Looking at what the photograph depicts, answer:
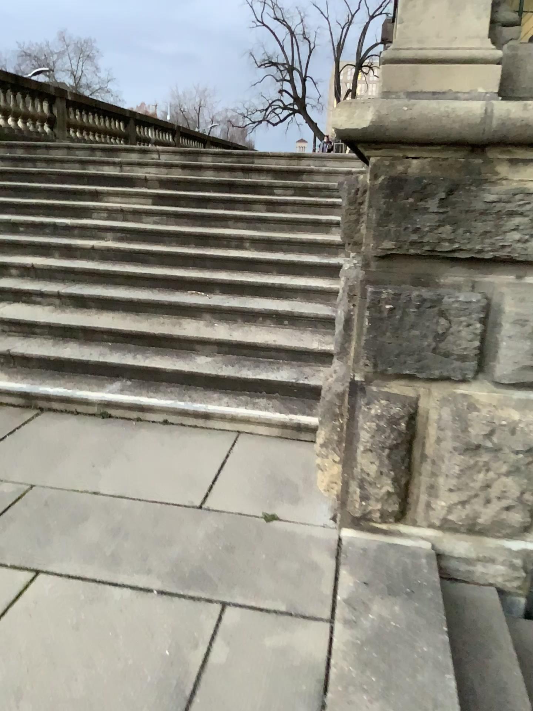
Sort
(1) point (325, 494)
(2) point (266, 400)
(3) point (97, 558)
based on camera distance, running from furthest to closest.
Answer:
1. (2) point (266, 400)
2. (1) point (325, 494)
3. (3) point (97, 558)

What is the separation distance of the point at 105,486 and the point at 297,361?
1660mm

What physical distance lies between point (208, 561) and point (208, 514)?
36cm

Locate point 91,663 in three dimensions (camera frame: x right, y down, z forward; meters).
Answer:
(-0.55, 1.00, 1.87)

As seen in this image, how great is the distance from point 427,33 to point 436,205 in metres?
0.61

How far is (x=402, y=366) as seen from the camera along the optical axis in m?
2.33

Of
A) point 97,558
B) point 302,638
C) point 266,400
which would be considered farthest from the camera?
point 266,400

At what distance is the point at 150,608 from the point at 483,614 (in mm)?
1315

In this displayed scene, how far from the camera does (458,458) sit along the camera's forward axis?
2.39 meters

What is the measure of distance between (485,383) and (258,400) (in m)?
1.74

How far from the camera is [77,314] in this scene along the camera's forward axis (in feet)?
14.8

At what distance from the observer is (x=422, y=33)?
6.95ft

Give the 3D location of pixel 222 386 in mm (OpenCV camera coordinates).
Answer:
(-293, 259, 3982)

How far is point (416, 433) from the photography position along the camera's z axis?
242 centimetres

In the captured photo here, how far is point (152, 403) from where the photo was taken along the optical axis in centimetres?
380

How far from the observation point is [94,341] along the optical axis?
432 cm

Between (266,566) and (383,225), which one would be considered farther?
(266,566)

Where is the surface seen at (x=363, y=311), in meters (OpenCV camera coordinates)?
(0.40, -0.15, 2.40)

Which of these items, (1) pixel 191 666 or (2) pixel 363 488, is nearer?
(1) pixel 191 666

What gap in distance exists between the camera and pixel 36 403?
387 centimetres

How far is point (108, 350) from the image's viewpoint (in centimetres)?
425

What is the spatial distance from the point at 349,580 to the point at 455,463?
630 mm

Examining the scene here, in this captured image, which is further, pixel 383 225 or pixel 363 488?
pixel 363 488
